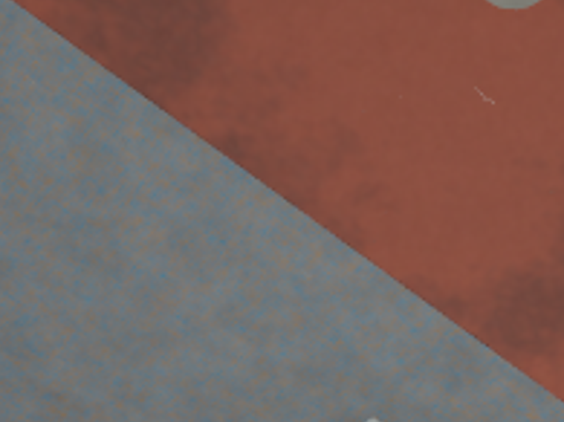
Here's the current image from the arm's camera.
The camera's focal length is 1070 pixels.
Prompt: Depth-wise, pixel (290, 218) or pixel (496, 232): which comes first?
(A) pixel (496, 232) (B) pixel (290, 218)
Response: A

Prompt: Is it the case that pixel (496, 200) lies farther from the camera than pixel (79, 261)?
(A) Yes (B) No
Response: B

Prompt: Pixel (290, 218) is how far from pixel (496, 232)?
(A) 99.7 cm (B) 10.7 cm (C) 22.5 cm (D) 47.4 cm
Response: A

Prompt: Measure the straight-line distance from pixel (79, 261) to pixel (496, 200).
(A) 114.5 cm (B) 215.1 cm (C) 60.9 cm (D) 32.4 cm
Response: A

